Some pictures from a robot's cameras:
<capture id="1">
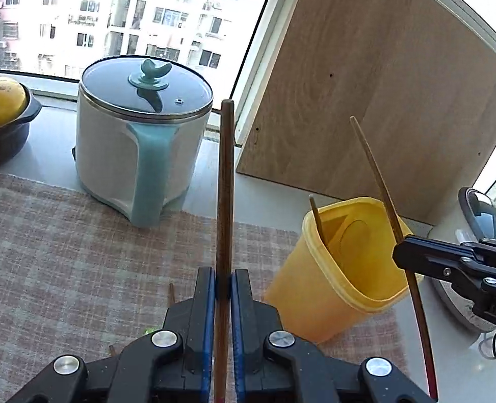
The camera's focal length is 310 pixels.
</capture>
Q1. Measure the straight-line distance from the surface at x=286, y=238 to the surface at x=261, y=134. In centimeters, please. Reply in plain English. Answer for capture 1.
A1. Roughly 16.8 centimetres in a straight line.

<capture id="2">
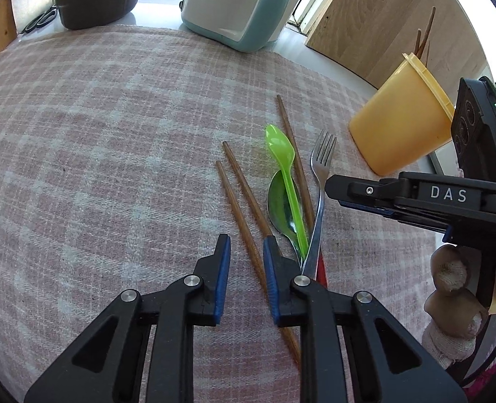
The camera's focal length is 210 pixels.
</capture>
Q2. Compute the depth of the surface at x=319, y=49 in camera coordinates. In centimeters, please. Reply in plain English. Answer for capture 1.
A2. Close to 42.3 centimetres.

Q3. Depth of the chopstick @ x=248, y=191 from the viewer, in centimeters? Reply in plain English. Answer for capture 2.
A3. About 15.8 centimetres from the camera.

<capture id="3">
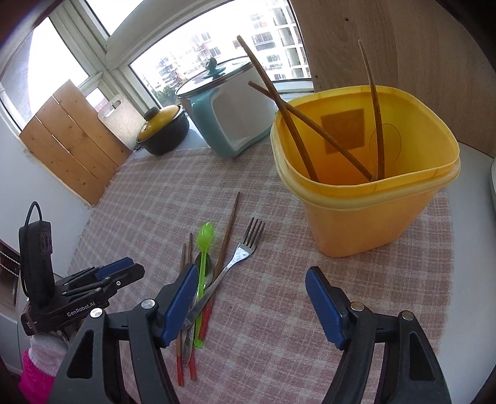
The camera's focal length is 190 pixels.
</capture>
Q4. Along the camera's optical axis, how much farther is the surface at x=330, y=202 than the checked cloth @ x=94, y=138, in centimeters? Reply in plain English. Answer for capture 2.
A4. The surface at x=330, y=202 sits 6.1 centimetres further back.

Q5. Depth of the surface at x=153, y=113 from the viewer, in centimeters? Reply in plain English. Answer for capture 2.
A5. Looks like 15.5 centimetres.

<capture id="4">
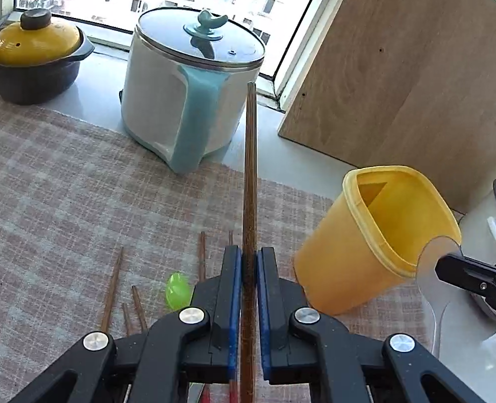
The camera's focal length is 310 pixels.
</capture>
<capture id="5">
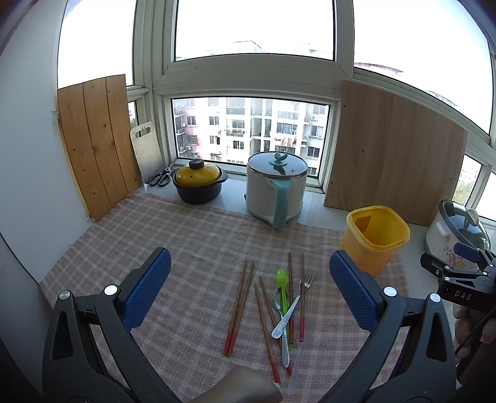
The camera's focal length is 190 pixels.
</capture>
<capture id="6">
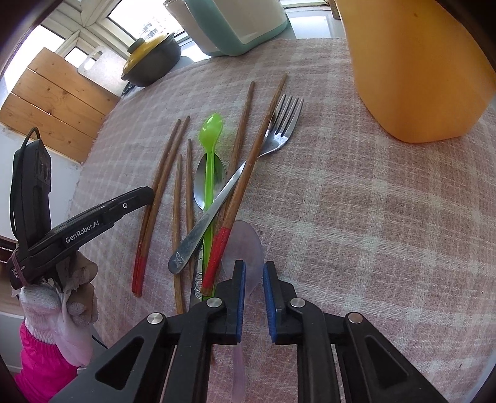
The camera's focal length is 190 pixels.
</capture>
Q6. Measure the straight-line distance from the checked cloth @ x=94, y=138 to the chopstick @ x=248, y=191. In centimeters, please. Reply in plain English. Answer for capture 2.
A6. They're about 13.6 centimetres apart.

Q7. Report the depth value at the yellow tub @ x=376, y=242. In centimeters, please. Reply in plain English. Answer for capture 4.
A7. The yellow tub @ x=376, y=242 sits about 23.0 centimetres away.

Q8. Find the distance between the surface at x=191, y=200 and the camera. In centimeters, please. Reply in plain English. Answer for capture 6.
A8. It's roughly 17.2 centimetres from the lens.

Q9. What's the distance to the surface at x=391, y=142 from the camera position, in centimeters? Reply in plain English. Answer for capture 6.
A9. 10.8 centimetres from the camera.

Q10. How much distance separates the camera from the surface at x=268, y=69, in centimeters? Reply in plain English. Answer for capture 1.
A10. About 45.1 centimetres from the camera.

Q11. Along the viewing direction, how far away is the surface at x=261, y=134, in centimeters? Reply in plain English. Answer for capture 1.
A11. 49.7 centimetres or so.

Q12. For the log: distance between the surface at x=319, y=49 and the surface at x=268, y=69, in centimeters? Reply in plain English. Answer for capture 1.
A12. ~8.4 centimetres

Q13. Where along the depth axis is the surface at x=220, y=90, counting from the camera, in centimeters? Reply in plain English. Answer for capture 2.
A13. Its depth is about 19.1 centimetres.

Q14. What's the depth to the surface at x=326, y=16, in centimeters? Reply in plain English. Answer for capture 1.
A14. 39.2 centimetres.

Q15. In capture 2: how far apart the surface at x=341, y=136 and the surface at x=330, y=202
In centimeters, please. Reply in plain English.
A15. Estimated: 10.4 centimetres.

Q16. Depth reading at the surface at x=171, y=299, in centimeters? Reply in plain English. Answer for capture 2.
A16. Its depth is about 6.8 centimetres.

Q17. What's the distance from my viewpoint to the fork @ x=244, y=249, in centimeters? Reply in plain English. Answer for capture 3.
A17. It's 24.9 centimetres away.

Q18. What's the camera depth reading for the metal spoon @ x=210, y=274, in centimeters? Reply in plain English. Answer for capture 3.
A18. It's 24.3 centimetres away.

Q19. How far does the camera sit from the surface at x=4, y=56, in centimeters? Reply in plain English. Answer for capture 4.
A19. Maybe 28.1 centimetres.

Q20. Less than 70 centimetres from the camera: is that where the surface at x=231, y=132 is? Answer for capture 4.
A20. Yes.

